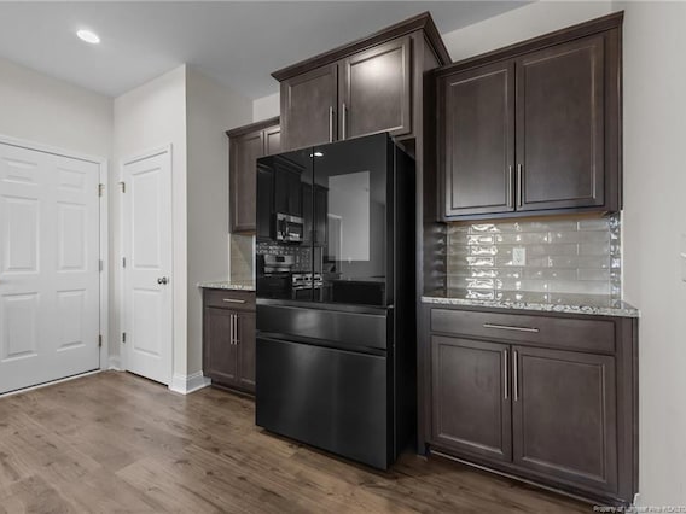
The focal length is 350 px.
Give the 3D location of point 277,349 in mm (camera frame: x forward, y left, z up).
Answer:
(2254, 426, -594)

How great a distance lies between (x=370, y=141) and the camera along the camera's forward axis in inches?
76.4

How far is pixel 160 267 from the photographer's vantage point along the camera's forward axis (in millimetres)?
3269

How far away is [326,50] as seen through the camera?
2.94m

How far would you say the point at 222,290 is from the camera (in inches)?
120

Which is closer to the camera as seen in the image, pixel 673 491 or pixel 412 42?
pixel 673 491

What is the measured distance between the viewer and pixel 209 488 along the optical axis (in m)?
1.78

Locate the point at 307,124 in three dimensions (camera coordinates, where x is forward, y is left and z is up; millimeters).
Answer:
(2479, 255, 931)

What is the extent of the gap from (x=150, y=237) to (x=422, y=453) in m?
2.97

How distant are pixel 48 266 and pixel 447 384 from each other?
358cm

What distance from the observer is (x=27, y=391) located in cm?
302

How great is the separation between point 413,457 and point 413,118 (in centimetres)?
200

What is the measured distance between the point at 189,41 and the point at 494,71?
229 cm

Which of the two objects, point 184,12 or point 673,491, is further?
point 184,12

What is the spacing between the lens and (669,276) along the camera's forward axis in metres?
1.11

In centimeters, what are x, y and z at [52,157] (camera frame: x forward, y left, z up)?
(323, 271, 93)

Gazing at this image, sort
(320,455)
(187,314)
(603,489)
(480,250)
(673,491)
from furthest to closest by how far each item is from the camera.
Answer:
1. (187,314)
2. (480,250)
3. (320,455)
4. (603,489)
5. (673,491)

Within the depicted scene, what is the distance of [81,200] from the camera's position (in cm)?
345

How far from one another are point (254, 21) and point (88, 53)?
5.01ft

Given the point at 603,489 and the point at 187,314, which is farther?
the point at 187,314

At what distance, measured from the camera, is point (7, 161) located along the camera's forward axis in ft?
9.70

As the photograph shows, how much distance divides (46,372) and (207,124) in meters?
2.73

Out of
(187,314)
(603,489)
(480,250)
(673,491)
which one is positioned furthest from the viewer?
(187,314)
